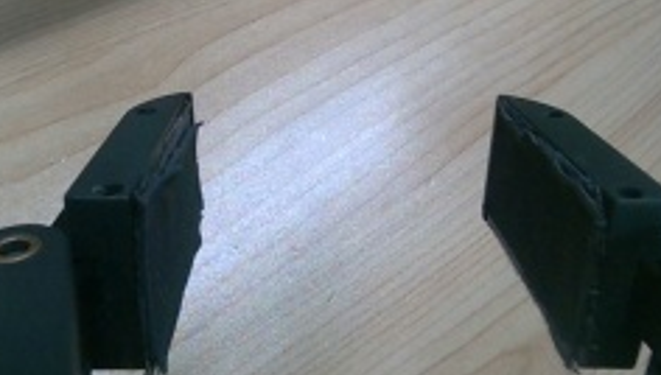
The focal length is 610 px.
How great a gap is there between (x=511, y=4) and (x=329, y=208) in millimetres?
120

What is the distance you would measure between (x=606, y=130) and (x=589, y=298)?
6.01 inches

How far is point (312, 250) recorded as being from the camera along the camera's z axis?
16.9cm

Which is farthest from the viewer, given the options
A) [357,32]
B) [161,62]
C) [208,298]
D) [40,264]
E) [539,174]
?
[357,32]

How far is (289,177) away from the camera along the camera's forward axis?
177 mm

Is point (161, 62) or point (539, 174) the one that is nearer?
point (539, 174)

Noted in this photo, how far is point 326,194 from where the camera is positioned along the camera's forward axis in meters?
0.18

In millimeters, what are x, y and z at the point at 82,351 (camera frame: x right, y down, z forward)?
(-26, 17, 63)

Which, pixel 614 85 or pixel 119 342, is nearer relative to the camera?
pixel 119 342

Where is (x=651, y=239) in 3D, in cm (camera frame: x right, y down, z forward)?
(4.1, 0.7, 8.0)

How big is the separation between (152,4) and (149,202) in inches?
5.16

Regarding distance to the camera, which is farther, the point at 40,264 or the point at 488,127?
the point at 488,127

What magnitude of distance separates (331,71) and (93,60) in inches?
2.92

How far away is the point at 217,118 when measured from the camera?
17.9 cm

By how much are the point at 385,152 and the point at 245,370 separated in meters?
0.08

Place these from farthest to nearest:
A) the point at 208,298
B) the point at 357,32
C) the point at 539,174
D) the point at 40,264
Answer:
the point at 357,32, the point at 208,298, the point at 539,174, the point at 40,264

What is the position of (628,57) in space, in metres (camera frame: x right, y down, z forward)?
(0.116, -0.051, 0.239)

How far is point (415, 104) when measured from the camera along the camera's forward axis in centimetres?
20.0

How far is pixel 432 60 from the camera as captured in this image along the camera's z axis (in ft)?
0.69

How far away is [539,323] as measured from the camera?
177 mm

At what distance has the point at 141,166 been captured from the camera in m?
0.08

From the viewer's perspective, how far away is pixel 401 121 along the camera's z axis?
0.20 meters

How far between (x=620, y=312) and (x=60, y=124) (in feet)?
0.47
